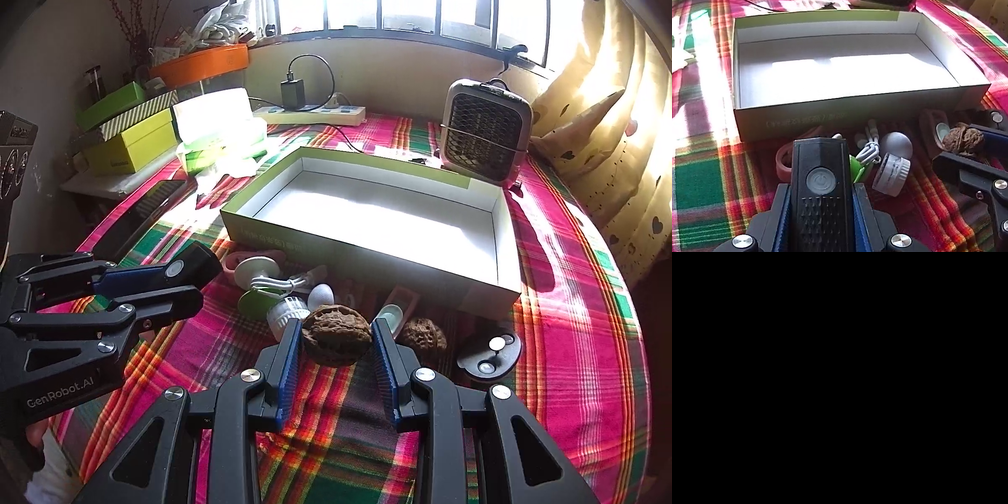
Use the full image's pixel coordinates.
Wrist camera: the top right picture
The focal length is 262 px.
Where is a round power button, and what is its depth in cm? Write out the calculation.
Location: (821, 181)
Opposite edges: (811, 171), (831, 191)
Size in the image = sqrt((831 - 811)^2 + (191 - 171)^2) = 28 px
Physical size: about 1.3 cm
Distance = focal length * physical size / size in the image = 262 * 1.3 / 28 = 12.2 cm
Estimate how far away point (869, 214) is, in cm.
9.4
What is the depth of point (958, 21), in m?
0.402
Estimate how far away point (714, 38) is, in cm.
28.9
